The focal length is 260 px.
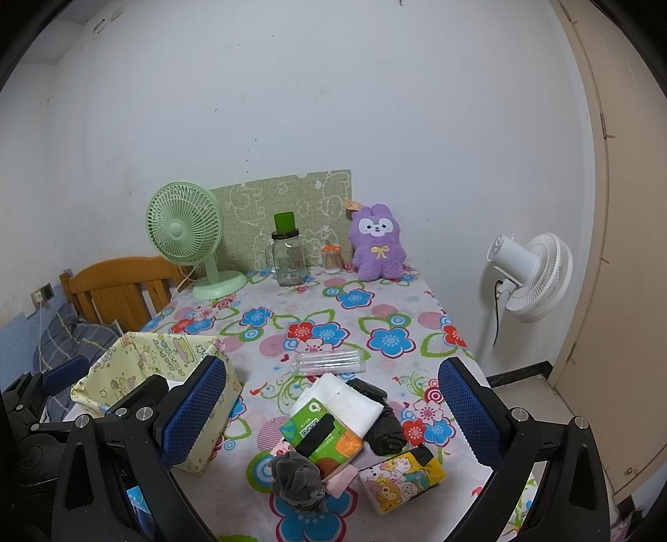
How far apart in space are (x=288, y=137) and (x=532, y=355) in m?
1.413

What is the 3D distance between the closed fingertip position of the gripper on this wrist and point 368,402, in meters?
0.147

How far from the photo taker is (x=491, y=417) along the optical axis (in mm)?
64

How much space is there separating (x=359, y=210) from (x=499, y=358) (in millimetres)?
922

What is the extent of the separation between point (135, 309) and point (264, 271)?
25.14 inches

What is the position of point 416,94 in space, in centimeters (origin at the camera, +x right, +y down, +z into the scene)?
(25.2, -56.4, 57.2)

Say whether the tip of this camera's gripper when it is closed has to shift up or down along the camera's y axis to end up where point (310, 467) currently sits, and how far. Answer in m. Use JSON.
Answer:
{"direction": "down", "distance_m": 0.121}

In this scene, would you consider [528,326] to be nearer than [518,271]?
No

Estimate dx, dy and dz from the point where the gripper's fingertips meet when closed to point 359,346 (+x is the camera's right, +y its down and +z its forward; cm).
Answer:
(4.5, 6.4, 28.7)

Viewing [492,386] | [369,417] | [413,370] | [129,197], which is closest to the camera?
[369,417]

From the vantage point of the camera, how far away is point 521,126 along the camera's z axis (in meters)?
0.571

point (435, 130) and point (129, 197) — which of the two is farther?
point (129, 197)

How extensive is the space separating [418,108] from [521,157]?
40.6 cm

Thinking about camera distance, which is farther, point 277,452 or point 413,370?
point 413,370

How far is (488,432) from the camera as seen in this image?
6.2 cm

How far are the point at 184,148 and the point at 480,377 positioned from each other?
95.5 centimetres

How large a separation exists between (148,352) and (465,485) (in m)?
0.460

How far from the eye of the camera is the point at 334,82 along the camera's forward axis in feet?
1.866

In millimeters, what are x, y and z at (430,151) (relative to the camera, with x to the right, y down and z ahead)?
(293, -396, 647)

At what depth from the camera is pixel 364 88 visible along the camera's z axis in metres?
0.574

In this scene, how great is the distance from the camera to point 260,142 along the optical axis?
648mm

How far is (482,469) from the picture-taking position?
18.3 cm

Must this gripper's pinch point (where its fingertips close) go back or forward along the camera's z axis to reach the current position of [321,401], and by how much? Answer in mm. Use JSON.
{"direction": "forward", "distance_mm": 134}

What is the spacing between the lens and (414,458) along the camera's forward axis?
20.1 centimetres

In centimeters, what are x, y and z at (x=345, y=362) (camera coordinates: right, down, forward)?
(2.0, 10.8, 35.4)

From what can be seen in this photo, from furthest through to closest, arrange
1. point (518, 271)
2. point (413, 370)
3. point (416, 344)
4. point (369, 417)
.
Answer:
1. point (518, 271)
2. point (416, 344)
3. point (413, 370)
4. point (369, 417)

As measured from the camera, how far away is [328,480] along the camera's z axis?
0.660 feet
